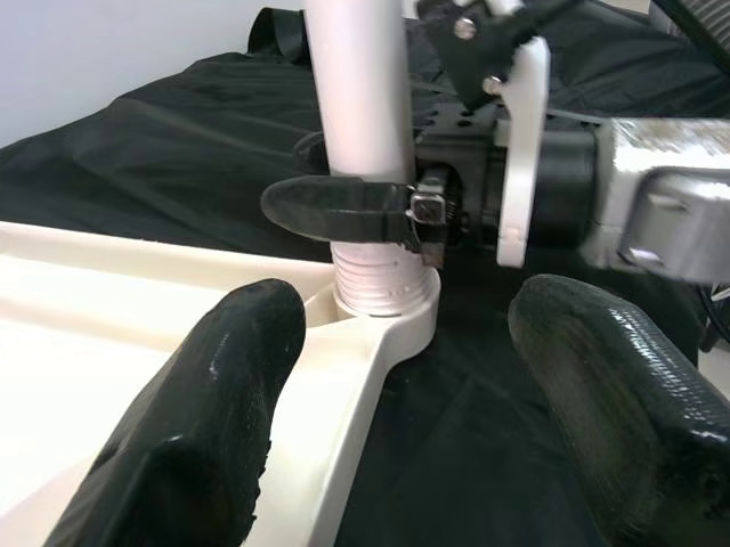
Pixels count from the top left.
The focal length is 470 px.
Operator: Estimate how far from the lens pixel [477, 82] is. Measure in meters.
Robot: About 0.150m from the camera.
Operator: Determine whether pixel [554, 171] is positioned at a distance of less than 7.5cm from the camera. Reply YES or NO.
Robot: NO.
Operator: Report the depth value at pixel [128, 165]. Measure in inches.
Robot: Roughly 16.5in.
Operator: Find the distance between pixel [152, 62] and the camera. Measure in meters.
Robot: Approximately 0.496m.
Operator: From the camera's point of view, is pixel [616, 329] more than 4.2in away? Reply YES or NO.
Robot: NO.
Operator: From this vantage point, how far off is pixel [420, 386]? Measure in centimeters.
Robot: Maybe 21.7cm.
